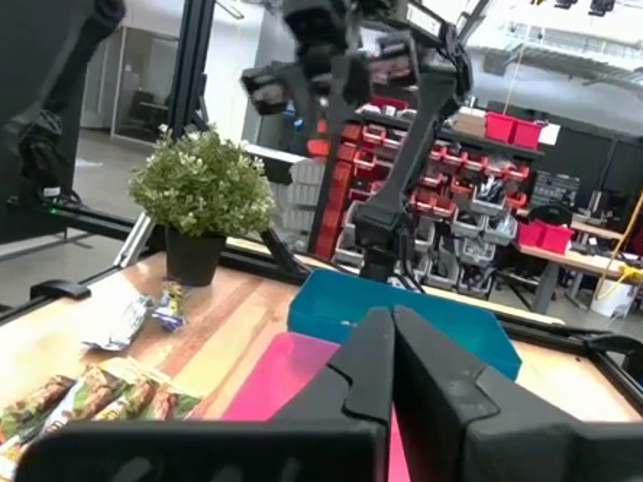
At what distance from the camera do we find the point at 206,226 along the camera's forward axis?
617 mm

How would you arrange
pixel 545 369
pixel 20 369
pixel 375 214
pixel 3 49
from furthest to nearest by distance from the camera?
pixel 3 49 → pixel 375 214 → pixel 545 369 → pixel 20 369

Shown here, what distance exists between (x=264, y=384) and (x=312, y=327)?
9.5cm

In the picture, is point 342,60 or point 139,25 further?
point 139,25

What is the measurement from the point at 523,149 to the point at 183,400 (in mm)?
2199

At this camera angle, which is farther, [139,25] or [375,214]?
[139,25]

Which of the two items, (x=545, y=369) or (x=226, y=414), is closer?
(x=226, y=414)

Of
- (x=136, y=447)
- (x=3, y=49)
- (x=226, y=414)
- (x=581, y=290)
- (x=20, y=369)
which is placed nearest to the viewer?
(x=136, y=447)

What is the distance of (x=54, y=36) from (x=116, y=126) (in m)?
2.46

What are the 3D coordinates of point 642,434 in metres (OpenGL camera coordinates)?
(0.024, -0.014, -0.033)

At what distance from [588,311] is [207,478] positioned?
3869 mm

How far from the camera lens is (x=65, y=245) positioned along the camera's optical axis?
120.43 inches

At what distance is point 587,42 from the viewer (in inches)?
166.31

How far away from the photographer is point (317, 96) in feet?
1.62

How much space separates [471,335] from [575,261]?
1.90 meters

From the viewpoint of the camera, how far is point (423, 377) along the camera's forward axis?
7.4 cm

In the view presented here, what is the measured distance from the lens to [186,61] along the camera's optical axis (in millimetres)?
724

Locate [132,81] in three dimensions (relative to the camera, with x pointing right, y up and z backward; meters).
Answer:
(-1.911, 1.612, -4.821)

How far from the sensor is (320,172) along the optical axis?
2.81m

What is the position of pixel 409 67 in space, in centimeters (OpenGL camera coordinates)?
(9.0, 17.8, -47.7)

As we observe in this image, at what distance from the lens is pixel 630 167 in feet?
12.57

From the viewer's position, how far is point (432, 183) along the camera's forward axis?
2.27m

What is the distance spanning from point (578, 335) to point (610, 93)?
453.7 cm
